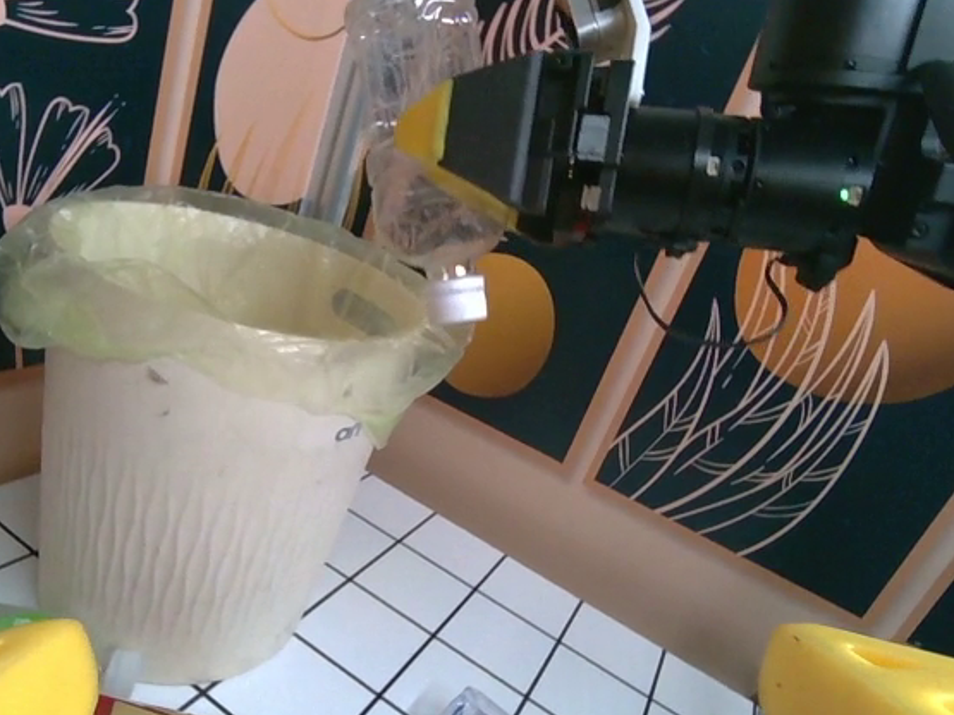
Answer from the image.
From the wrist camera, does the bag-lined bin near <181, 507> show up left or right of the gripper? I'm going with left.
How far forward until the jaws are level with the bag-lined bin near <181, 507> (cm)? Something like 28.5 cm.
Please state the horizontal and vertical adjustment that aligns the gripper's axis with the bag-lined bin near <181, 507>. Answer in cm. It's 15.2 cm left and 17.4 cm down.
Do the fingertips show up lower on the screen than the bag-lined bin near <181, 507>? Yes.
